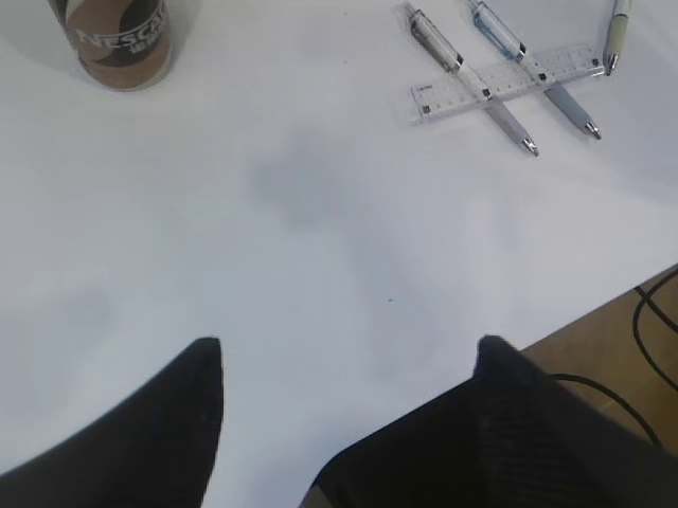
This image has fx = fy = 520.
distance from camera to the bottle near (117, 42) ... 279 millimeters
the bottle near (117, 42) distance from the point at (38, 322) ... 162 millimeters
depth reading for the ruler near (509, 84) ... 394 millimeters
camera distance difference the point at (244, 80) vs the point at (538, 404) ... 267 millimeters
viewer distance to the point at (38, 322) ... 300 millimeters
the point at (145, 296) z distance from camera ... 315 millimeters
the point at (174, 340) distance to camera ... 314 millimeters
